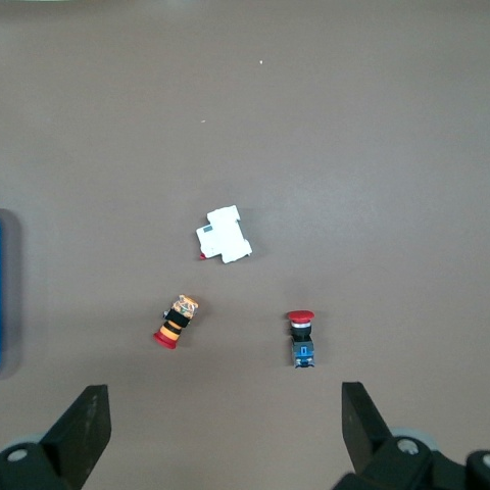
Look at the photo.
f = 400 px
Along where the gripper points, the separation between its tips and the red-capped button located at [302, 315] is 40 cm.
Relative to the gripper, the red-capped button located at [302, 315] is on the right.
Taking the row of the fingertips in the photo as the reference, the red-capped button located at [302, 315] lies above it.
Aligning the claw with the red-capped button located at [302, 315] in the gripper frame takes 9 cm to the right and 9 cm down.
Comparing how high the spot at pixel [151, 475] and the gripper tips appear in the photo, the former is lower.
